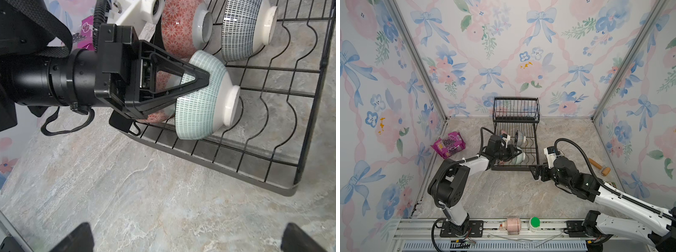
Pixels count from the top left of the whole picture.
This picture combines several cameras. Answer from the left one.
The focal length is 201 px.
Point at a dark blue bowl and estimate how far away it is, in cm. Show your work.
Location: (247, 17)
Endpoints: (223, 17), (275, 24)
Size in the image = sqrt((275 - 223)**2 + (24 - 17)**2) = 52 px
Physical size ~ 7.6 cm
Depth = focal length * physical size / size in the image = 201 * 7.6 / 52 = 29.4 cm
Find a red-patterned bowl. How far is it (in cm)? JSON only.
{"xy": [182, 20], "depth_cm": 32.1}
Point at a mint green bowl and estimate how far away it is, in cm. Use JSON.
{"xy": [204, 101], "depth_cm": 22.8}
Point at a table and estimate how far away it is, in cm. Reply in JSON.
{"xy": [163, 189], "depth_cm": 33.1}
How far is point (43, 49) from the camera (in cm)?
20.0
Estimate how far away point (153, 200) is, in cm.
33.0
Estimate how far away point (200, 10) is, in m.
0.331
